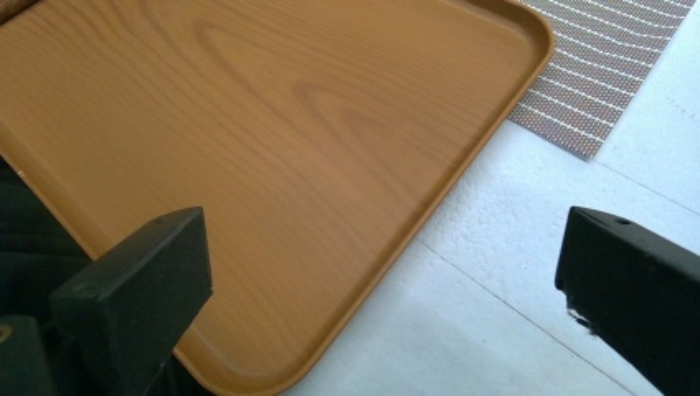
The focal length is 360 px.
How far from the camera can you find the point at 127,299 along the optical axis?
0.202 ft

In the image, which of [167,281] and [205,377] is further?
[205,377]

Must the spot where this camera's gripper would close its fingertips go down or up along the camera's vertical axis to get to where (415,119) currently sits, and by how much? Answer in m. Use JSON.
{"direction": "up", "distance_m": 0.050}

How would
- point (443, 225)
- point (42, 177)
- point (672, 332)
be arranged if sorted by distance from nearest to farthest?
point (672, 332), point (443, 225), point (42, 177)

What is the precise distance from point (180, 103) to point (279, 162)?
0.268ft

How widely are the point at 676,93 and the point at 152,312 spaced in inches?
10.56

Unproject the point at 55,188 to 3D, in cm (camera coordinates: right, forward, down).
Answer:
(-16.6, 20.1, -0.5)

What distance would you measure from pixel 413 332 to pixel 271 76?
0.170m

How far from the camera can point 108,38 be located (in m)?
0.255

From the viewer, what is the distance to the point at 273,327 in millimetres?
160

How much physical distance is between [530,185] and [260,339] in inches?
5.96

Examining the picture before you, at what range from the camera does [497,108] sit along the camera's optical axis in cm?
20.0

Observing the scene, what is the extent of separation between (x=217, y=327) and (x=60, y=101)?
0.627ft

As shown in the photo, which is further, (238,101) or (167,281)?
(238,101)

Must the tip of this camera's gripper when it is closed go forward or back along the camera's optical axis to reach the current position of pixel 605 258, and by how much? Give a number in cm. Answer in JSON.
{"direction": "back", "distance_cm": 3.7}

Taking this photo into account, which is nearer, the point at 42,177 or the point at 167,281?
the point at 167,281

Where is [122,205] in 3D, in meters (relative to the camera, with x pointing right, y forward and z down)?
(-0.123, 0.195, 0.004)

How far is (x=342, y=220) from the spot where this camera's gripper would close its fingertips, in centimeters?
6.9

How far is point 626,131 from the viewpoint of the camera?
19.2 centimetres

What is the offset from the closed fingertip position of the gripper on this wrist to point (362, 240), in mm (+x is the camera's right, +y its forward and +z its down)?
(-3, 62, 14)

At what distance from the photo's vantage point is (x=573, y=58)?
0.215 m

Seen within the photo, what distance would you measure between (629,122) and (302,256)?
0.620 feet

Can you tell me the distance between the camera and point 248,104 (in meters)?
0.217

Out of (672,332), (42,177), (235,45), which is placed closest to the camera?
(672,332)

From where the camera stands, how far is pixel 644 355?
0.221 feet

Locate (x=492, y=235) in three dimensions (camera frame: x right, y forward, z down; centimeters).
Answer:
(7.0, 17.4, 1.8)

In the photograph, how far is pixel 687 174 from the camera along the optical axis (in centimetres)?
17.9
